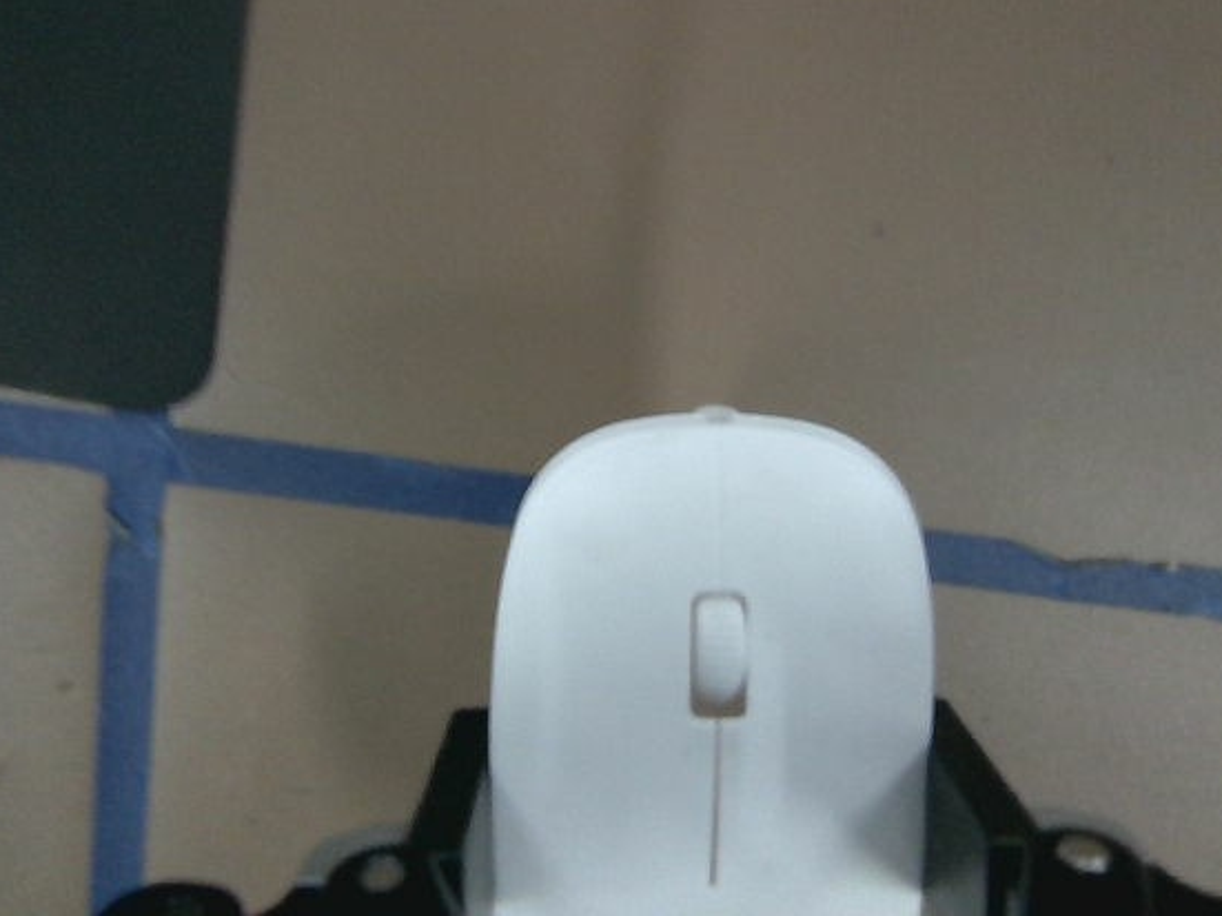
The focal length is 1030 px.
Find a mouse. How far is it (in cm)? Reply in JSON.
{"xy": [713, 699], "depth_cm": 13.1}
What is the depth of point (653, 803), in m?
0.131
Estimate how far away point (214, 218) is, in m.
0.170
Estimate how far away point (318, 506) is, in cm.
18.1
